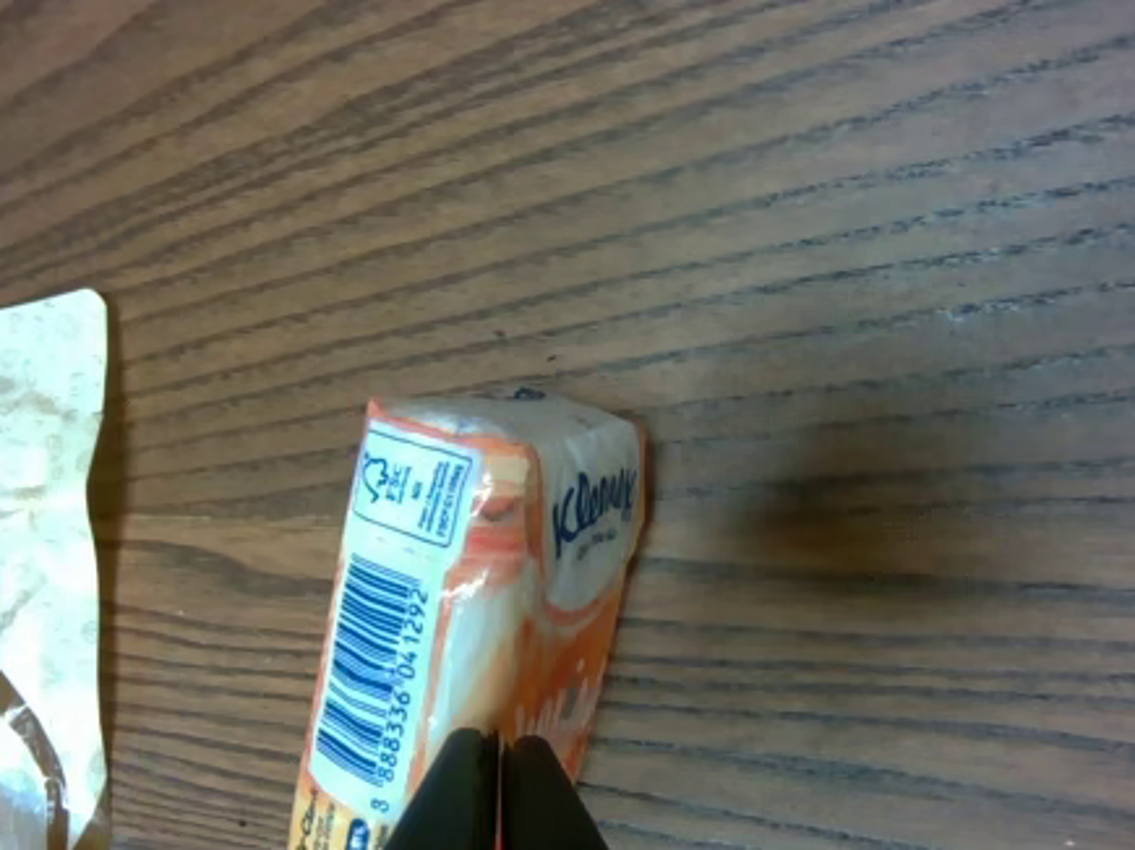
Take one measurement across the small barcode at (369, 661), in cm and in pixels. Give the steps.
Actual span ≈ 2.5 cm
Endpoints: (352, 772), (384, 566)
Span in pixels = √((384 − 352)² + (772 − 566)²) = 208 px
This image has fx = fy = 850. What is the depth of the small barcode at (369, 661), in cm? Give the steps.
Distance = focal length × actual span ÷ span in pixels = 850 × 2.5 ÷ 208 = 10.2 cm
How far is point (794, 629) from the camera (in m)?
0.133
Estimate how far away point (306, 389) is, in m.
0.165
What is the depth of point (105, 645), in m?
0.186
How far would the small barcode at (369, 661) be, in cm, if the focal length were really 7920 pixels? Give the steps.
Distance = focal length × actual span ÷ span in pixels = 7920 × 2.5 ÷ 208 = 95.2 cm
